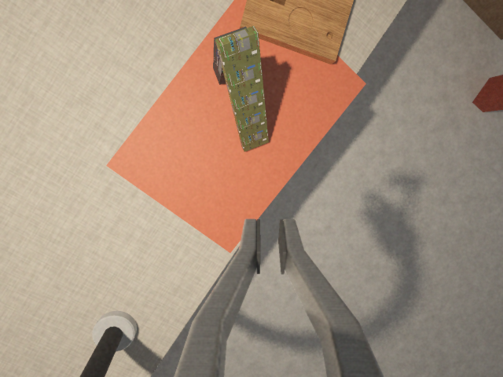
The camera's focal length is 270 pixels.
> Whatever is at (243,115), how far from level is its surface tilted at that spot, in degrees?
50°
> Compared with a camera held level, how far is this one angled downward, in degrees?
78°
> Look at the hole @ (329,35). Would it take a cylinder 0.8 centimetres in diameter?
Yes
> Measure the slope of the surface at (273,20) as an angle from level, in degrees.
0°
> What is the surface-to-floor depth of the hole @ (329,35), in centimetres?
1.1 centimetres
